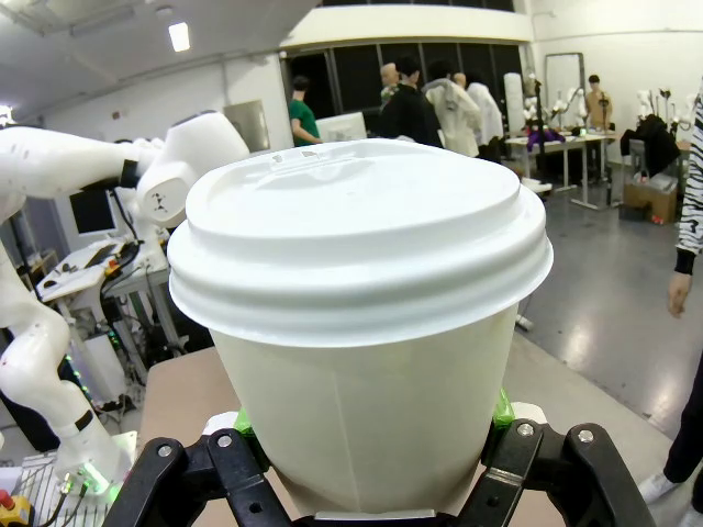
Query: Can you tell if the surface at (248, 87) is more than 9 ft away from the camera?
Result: Yes.
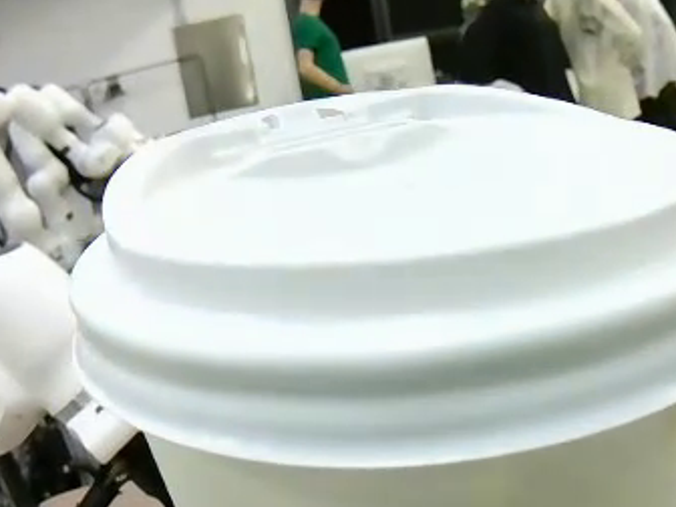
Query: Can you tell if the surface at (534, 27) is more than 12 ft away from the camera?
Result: No.
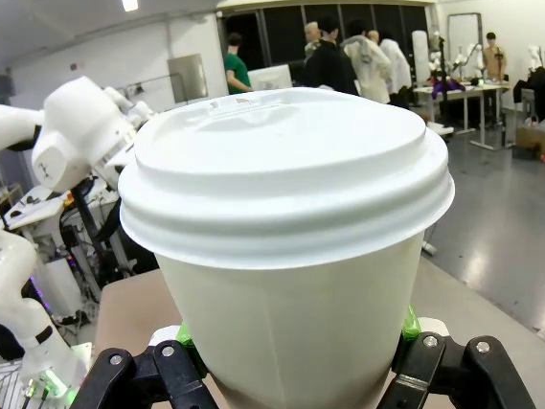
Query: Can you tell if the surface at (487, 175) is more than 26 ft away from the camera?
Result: No.
